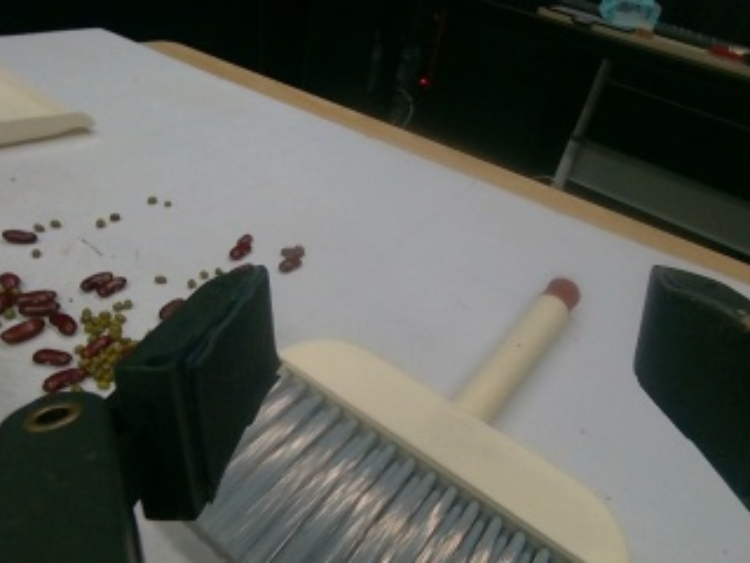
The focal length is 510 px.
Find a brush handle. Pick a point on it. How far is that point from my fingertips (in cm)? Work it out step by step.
Where the fingertips would meet: at (456, 320), depth: about 11.2 cm
Brush handle: at (491, 385), depth: about 25.7 cm
Forward = object depth - fingertip depth = 25.7 - 11.2 = 14.5 cm
Right of the fingertips: about 2.9 cm
Down from the fingertips: about 4.4 cm
Straight-line distance = sqrt(forward^2 + right^2 + down^2) = sqrt(14.5^2 + 2.9^2 + 4.4^2) = 15.4 cm
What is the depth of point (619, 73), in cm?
150.8
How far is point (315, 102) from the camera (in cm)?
61.3
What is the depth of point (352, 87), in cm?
163.4
